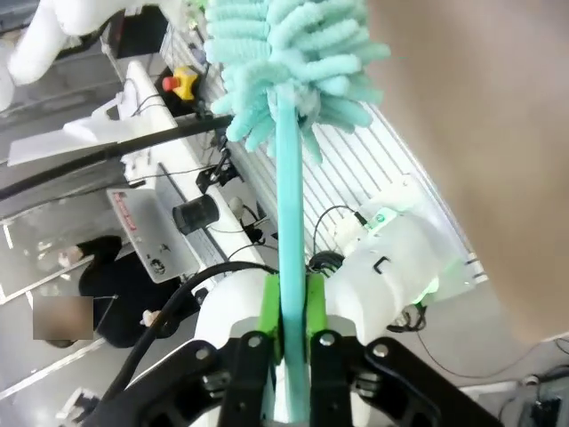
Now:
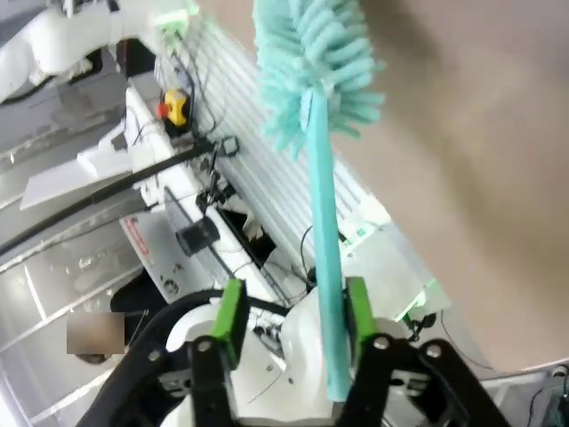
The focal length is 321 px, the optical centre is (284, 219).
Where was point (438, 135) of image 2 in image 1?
[497, 121]
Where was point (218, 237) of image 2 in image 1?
[217, 217]
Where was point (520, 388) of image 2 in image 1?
[490, 397]
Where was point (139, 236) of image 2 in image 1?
[126, 211]
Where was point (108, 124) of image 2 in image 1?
[86, 104]
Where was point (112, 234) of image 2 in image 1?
[79, 217]
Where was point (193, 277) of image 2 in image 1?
[179, 258]
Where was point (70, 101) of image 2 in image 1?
[51, 76]
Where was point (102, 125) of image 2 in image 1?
[81, 104]
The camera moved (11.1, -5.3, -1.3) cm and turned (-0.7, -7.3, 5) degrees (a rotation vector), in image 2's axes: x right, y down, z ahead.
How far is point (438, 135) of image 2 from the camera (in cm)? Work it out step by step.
Same point in image 1: (497, 121)
Lens distortion: too large to triangulate
Depth: about 25.9 cm
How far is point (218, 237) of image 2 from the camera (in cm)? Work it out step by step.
Same point in image 1: (217, 217)
Lens distortion: small
With the camera's turn undone = (217, 217) rotated by (0.7, 7.3, -5) degrees = (259, 217)
Shift in x = 259 - 218 = 41 px
Pixels from centre = 259 - 284 = -25 px
Depth = (focal length * move right - pixels from centre * move ahead) / shift = (321 * 11.1 - (-25) * (-1.3)) / 41 = (3563.1 - 32.5) / 41 = 3530.6 / 41 = 86.1 cm
